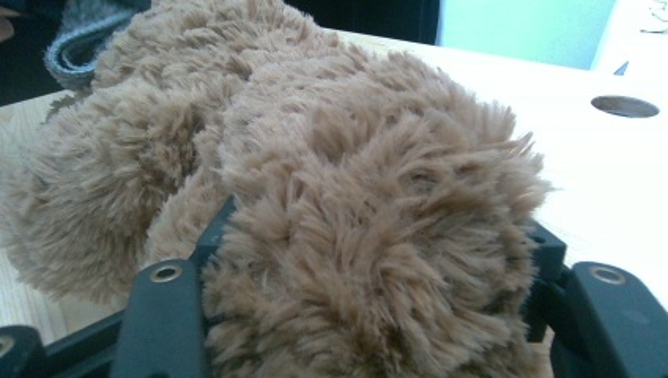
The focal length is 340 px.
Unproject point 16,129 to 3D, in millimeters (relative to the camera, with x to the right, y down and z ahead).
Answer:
(-349, -65, 375)

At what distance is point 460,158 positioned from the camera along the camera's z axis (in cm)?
6.8

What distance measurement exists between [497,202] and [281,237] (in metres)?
0.04

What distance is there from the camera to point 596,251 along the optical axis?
0.598 feet

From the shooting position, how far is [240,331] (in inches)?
2.58

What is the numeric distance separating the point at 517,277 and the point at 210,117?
0.10m

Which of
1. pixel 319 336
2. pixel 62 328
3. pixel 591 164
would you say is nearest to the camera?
pixel 319 336

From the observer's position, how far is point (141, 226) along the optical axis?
0.11 metres

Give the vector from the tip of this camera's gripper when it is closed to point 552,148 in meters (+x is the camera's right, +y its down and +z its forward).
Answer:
(0.166, -0.039, 0.159)

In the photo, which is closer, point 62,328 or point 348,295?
point 348,295

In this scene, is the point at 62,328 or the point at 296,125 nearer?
the point at 296,125

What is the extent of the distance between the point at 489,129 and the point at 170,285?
0.07 metres

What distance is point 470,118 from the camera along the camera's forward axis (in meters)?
0.07

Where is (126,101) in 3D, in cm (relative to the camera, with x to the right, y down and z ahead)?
(-6.9, -2.9, 11.3)

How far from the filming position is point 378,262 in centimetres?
6.5

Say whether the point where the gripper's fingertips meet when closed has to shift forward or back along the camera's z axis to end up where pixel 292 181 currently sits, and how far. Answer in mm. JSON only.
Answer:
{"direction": "back", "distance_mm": 42}

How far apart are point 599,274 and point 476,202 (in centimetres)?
2.8

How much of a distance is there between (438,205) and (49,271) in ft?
0.41

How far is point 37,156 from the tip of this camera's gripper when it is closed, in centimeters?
11.2

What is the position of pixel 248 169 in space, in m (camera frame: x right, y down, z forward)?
(-0.018, -0.004, 0.074)

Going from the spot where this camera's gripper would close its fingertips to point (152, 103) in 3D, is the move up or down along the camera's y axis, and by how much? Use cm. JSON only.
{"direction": "up", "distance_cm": 3.5}

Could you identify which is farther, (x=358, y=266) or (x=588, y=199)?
(x=588, y=199)

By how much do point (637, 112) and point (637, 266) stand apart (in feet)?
0.72

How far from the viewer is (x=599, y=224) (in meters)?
0.20

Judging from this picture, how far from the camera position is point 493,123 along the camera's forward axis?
7.0cm

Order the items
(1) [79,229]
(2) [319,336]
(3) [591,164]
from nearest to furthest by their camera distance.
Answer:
(2) [319,336] < (1) [79,229] < (3) [591,164]

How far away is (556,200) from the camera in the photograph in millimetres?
219
